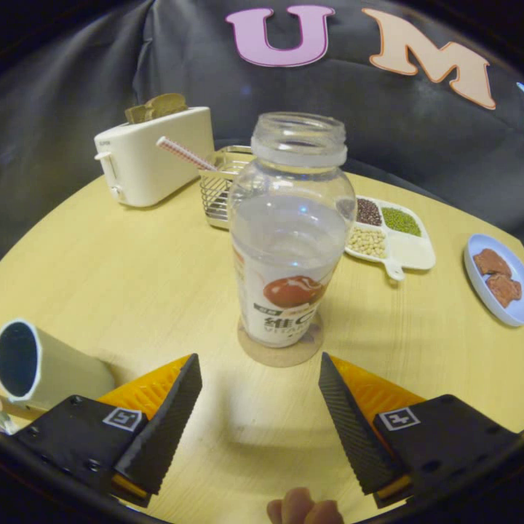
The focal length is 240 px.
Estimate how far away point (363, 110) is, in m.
0.411
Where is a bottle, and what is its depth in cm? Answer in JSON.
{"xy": [290, 232], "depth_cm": 9.0}
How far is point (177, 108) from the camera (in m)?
0.319
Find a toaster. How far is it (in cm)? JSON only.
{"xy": [153, 154], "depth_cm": 30.4}
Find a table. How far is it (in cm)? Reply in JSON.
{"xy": [117, 276], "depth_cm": 26.7}
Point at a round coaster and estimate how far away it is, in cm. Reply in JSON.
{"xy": [279, 352], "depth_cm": 20.2}
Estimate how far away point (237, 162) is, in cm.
47.6
